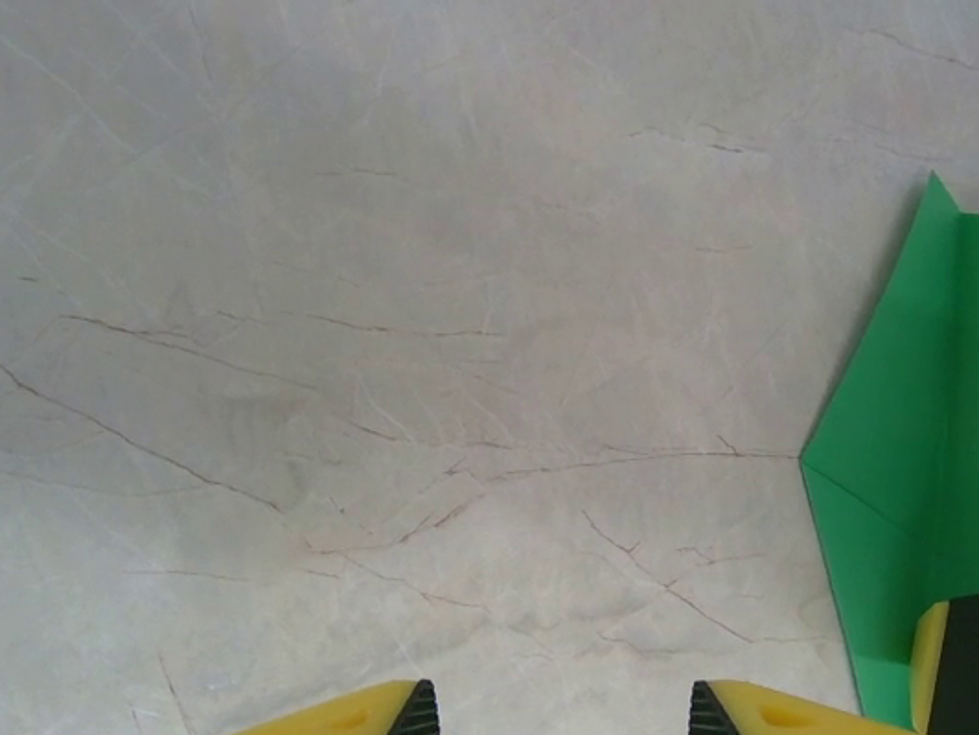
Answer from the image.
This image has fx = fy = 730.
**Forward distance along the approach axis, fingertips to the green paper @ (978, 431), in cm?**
12.3

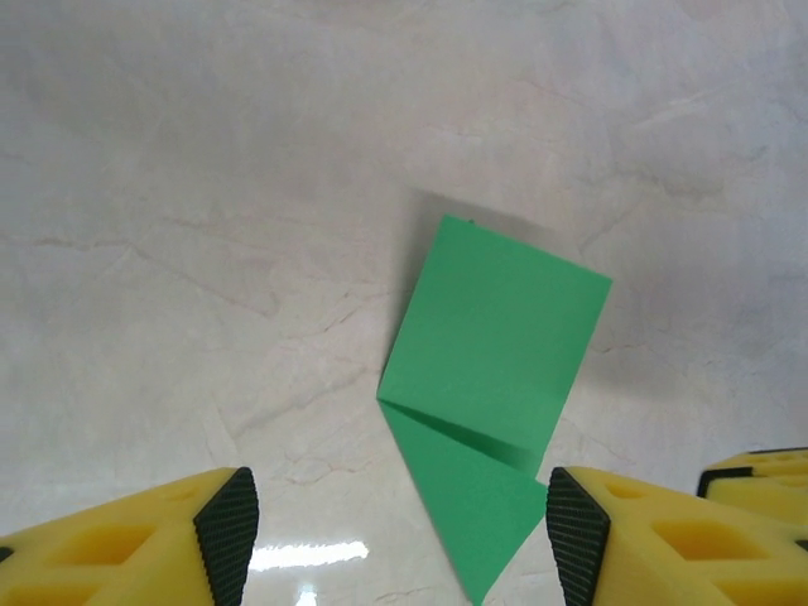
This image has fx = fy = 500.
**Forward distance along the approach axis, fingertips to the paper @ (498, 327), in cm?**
14.5

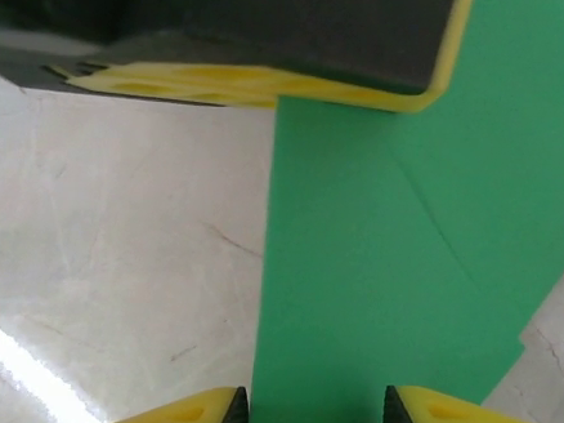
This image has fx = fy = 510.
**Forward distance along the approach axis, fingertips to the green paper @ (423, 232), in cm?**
4.4

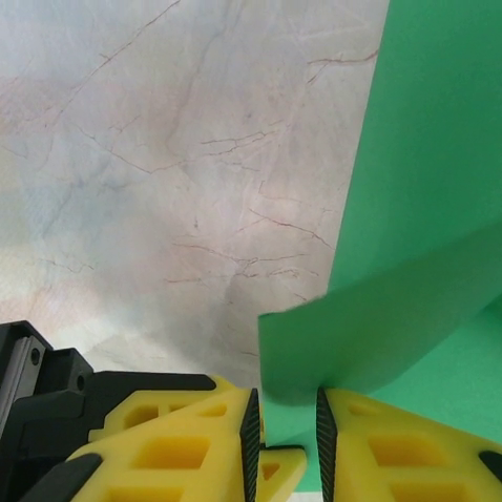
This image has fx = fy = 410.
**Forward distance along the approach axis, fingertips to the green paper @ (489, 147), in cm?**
2.7

